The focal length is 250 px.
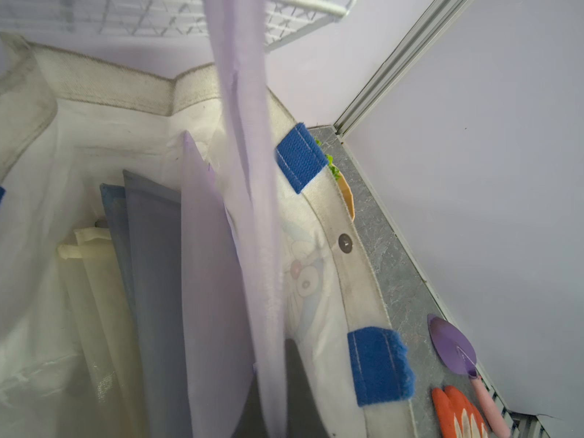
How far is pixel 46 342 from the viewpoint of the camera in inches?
6.53

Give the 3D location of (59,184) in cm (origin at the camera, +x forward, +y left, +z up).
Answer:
(15.0, 15.3, 2.1)

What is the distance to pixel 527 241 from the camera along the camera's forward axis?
46.0cm

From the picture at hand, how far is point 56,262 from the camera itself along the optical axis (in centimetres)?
17.7

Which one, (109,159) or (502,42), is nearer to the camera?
(109,159)

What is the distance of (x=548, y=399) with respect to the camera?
1.688ft

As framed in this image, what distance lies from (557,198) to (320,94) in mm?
418

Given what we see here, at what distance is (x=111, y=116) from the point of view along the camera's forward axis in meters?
0.149

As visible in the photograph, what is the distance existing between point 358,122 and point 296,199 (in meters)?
0.463

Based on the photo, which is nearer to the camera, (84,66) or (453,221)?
(84,66)

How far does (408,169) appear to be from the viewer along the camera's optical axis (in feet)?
1.824

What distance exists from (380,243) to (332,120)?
299 mm

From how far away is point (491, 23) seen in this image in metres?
0.406

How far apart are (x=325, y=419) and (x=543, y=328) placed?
1.751 feet

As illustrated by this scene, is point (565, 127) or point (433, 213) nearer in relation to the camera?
point (565, 127)

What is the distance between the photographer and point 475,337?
0.568m

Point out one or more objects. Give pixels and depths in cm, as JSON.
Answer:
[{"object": "cream pouch", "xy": [87, 265], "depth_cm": 18.8}]

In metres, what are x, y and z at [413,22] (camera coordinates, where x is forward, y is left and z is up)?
(0.445, -0.211, 0.324)
